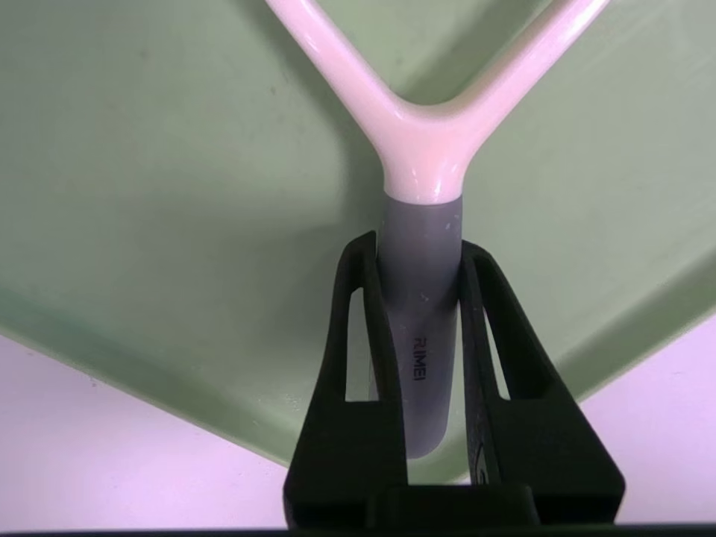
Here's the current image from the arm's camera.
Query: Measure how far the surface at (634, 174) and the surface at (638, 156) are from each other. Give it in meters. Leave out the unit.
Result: 0.005
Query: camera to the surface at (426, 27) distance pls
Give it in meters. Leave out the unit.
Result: 0.102
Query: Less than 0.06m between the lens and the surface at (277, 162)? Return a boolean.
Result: false
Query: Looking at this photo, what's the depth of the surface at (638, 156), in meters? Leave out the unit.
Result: 0.117
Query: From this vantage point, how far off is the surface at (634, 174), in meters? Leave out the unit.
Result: 0.119
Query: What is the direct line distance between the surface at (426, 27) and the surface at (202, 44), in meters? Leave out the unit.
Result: 0.048
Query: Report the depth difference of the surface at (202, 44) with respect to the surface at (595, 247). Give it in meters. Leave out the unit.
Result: -0.025
